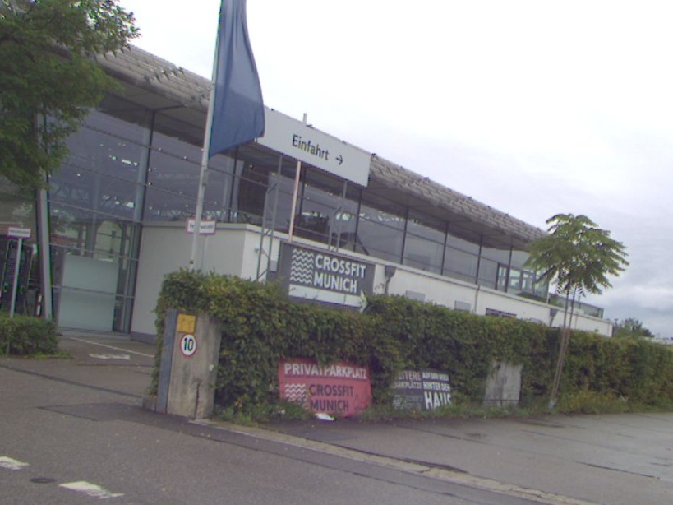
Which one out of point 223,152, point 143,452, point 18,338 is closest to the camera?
point 143,452

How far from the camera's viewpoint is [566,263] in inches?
694

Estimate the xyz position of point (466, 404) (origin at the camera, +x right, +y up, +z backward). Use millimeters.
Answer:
(2397, -2676, -14589)

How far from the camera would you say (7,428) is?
27.6ft

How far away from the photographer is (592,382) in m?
21.3

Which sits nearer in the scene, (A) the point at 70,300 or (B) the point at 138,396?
(B) the point at 138,396

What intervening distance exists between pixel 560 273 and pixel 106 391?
33.0 ft

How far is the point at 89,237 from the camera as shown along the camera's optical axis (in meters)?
26.2

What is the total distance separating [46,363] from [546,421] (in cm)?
961

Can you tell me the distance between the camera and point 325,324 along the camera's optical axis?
11.5m

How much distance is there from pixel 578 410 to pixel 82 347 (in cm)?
1184

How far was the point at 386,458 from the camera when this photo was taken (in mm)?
8272

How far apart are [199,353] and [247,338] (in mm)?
696

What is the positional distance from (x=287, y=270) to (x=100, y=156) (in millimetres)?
22603

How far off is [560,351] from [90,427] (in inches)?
511

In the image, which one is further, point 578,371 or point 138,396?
point 578,371

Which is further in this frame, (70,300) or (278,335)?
(70,300)

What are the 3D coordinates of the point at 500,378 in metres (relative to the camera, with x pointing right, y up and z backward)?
(3.39, -2.51, -16.45)

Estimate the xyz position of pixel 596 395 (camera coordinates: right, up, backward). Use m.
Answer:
(6.55, -3.44, -19.78)

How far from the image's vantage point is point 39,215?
2216 cm

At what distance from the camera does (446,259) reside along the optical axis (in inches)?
1831

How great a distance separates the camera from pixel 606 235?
1866 centimetres

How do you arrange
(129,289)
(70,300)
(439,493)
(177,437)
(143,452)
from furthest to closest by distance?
(129,289)
(70,300)
(177,437)
(143,452)
(439,493)
